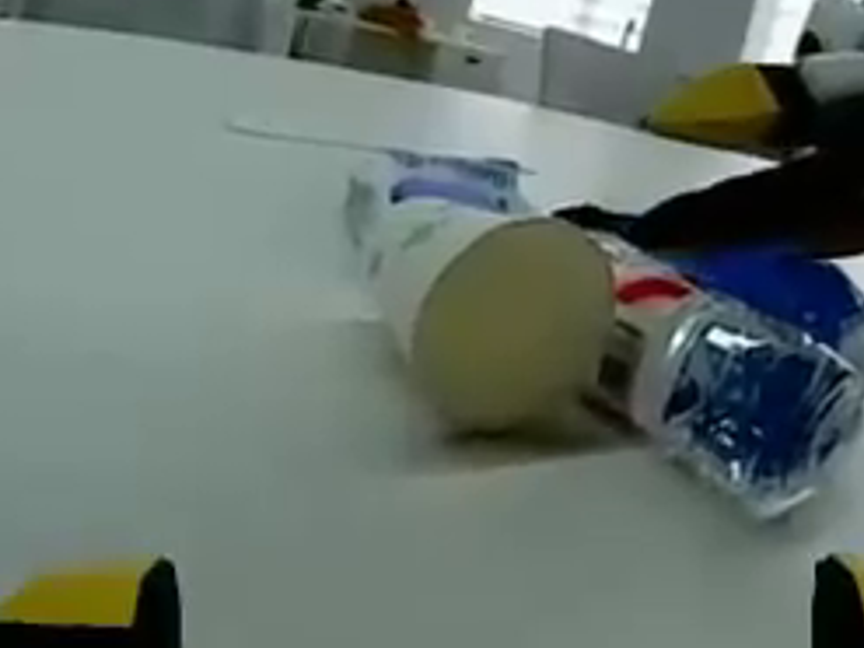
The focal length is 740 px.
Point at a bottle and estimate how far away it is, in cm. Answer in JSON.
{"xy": [743, 401], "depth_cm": 23.2}
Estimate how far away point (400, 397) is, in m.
0.255
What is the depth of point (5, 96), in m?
0.496
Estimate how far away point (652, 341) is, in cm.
25.6
